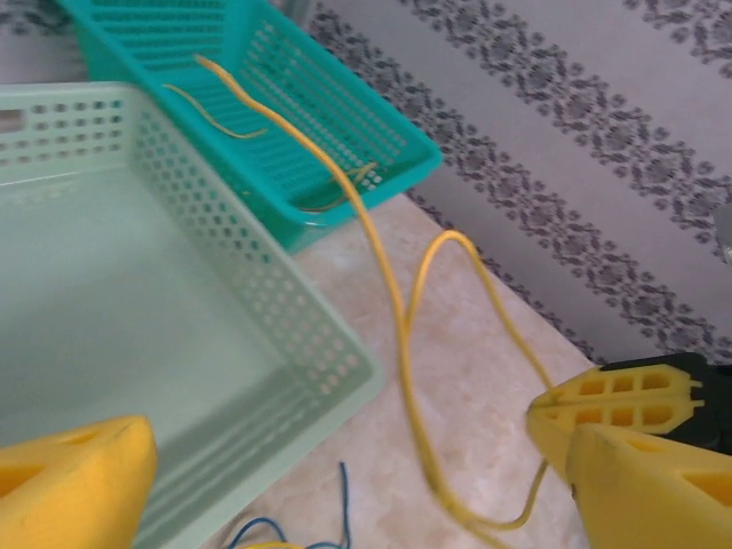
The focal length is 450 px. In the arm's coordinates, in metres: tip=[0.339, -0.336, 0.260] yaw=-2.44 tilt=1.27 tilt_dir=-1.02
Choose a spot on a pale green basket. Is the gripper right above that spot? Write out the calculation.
Pale green basket: pixel (151, 300)
Where the gripper would land: below the image
Offset right in the image ≈ -0.075 m
Offset up in the image ≈ 0.197 m
Image right, in the arm's axes = (cos(yaw), sin(yaw)) = (cos(-2.44), sin(-2.44)) = (-0.764, -0.645)
Image up, in the arm's axes = (-sin(yaw), cos(yaw)) = (0.645, -0.764)
Move = offset right × image right + offset up × image up = -0.075 × (-0.764, -0.645) + 0.197 × (0.645, -0.764) = (0.184, -0.102) m
New position = tip + move = (0.339, -0.336) + (0.184, -0.102) = (0.523, -0.438) m
Distance to move = √(0.184² + (-0.102)²) = 0.210 m
Lined up (within 0.02 m)? 0.210 ≥ 0.02, so no
